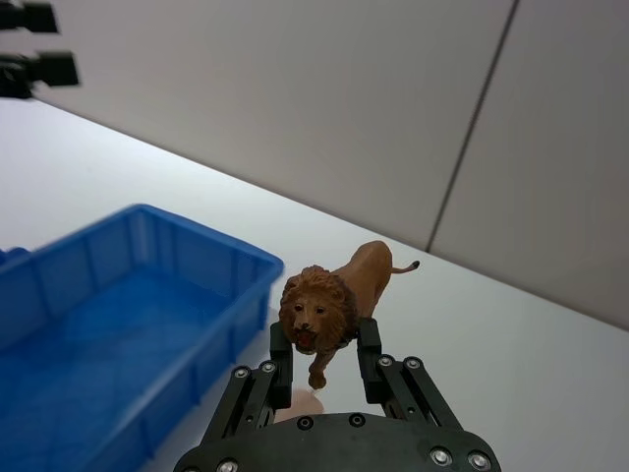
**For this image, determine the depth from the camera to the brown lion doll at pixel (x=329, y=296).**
167 millimeters

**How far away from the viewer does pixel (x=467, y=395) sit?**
346 millimeters

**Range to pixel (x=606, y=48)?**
370 millimeters

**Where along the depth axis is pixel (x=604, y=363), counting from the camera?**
408 millimeters

